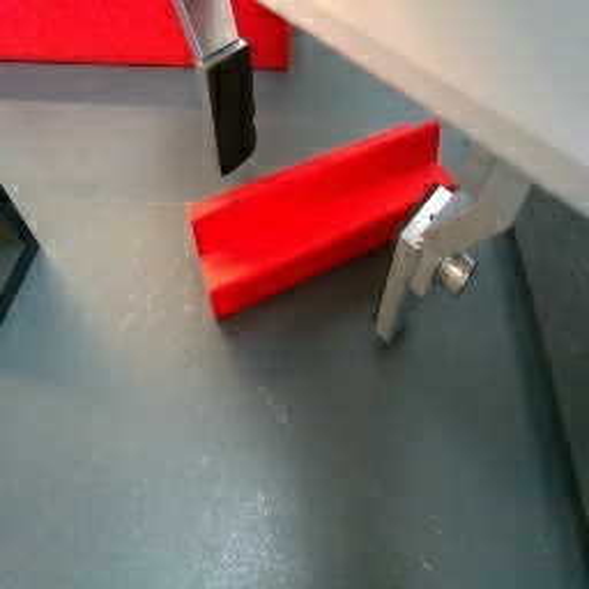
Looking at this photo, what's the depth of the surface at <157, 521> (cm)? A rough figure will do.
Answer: I'd say 11 cm.
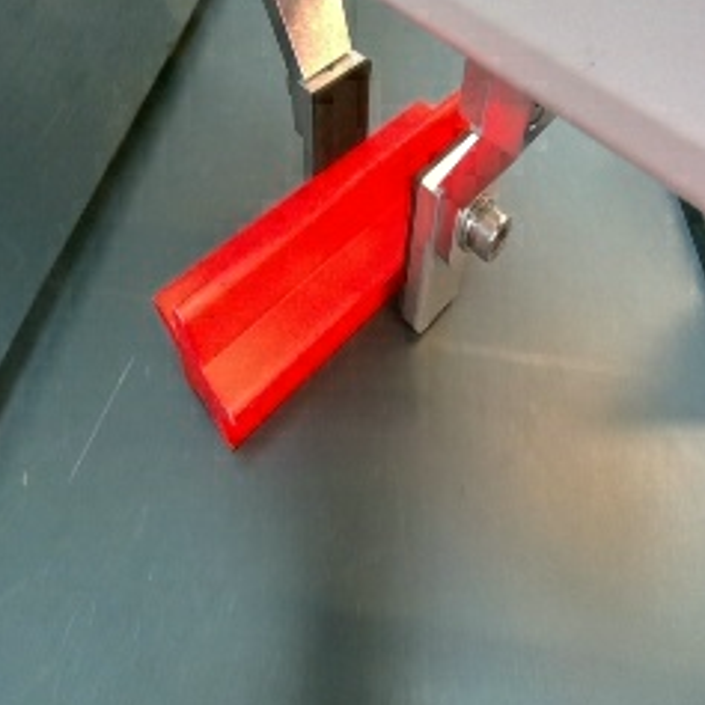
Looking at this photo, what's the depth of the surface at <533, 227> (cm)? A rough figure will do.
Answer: I'd say 17 cm.
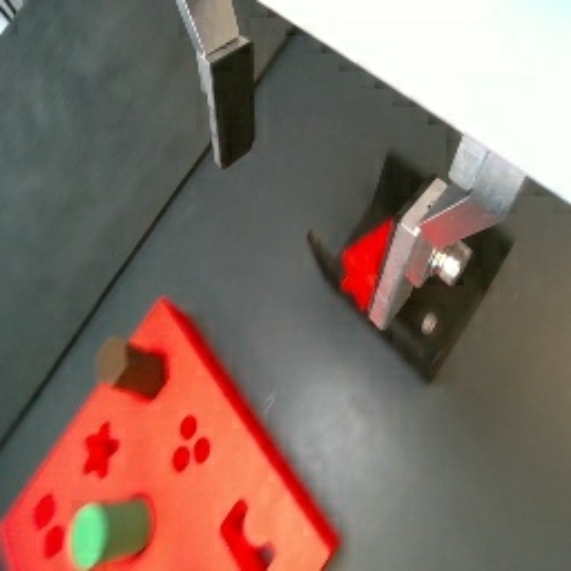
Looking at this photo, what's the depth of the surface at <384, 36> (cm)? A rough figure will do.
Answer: I'd say 8 cm.
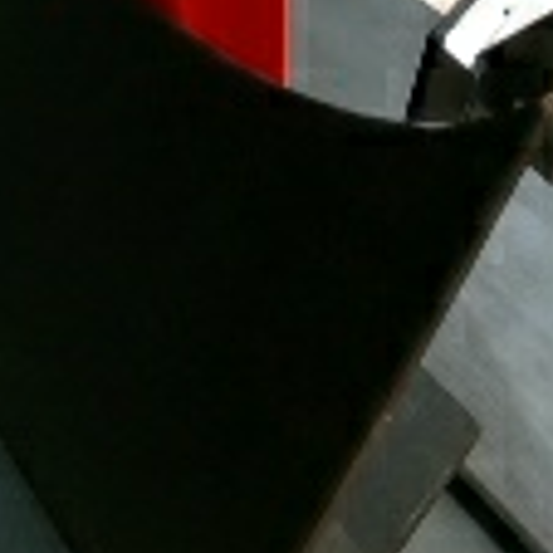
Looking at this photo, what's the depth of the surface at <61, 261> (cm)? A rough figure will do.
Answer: I'd say 12 cm.
